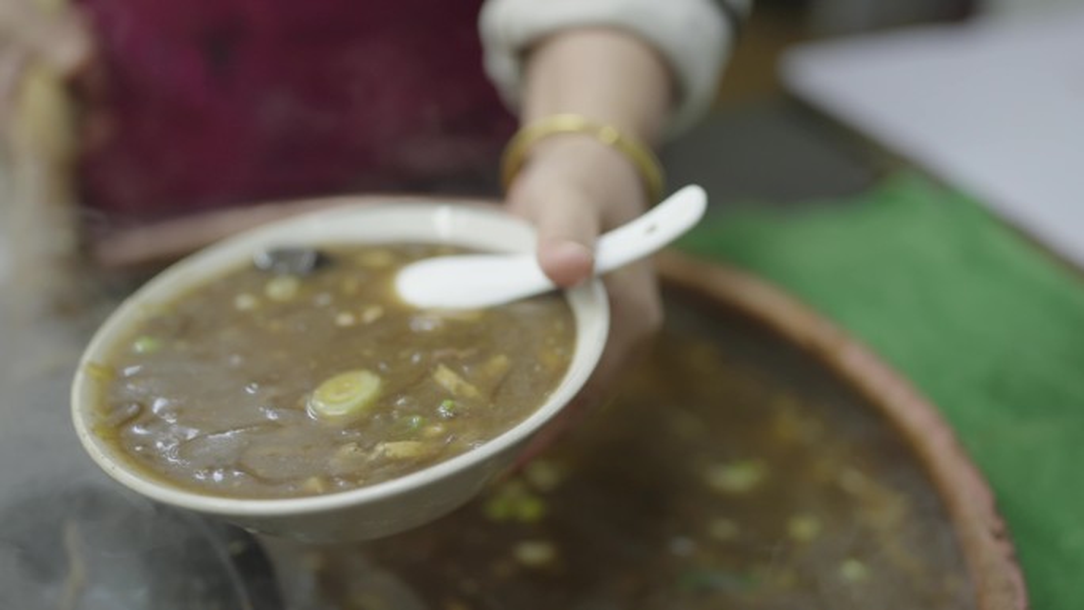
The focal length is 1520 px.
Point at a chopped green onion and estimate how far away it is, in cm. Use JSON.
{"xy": [346, 395], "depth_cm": 47.7}
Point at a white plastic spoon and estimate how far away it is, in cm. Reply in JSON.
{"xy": [525, 268], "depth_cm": 51.6}
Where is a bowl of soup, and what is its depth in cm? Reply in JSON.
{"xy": [328, 376], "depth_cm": 49.0}
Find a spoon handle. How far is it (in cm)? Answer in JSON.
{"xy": [650, 230], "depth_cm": 50.6}
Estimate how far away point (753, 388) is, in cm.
62.2
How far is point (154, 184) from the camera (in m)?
0.770
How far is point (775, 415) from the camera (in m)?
0.605
